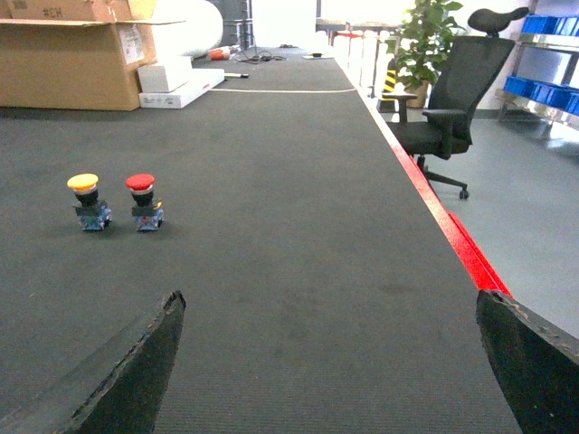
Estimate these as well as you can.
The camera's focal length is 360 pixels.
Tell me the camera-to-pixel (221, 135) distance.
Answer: approx. 95.0 centimetres
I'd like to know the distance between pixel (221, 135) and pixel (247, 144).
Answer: approx. 10.2 centimetres
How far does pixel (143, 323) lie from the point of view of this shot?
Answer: approx. 8.4 centimetres
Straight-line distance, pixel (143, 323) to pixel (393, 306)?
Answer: approx. 36.3 centimetres
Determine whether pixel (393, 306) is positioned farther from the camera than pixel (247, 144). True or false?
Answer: false
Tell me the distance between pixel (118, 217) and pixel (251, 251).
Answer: approx. 23.2 centimetres
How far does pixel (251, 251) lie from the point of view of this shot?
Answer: approx. 49.7 centimetres
